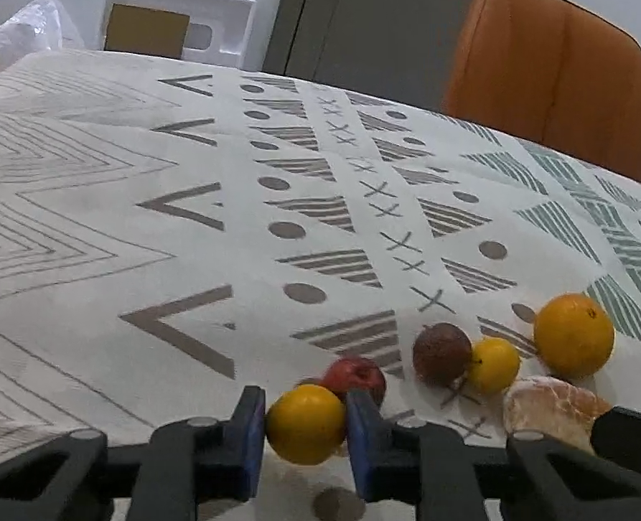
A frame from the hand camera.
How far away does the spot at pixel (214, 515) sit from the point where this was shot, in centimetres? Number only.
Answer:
14.6
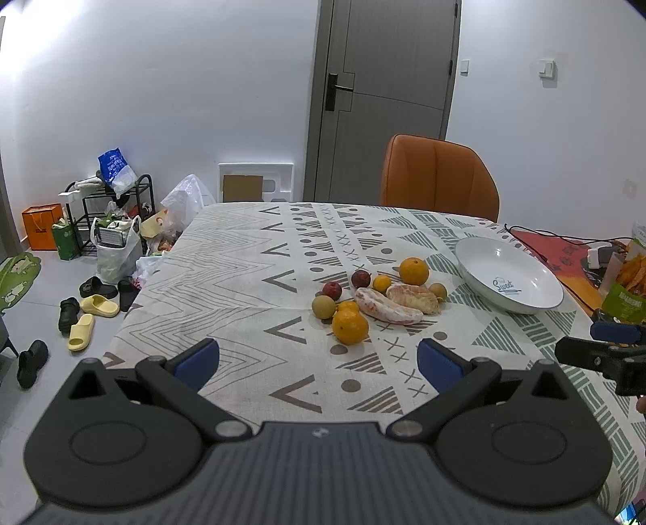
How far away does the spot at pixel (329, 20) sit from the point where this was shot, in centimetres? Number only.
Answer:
127.5
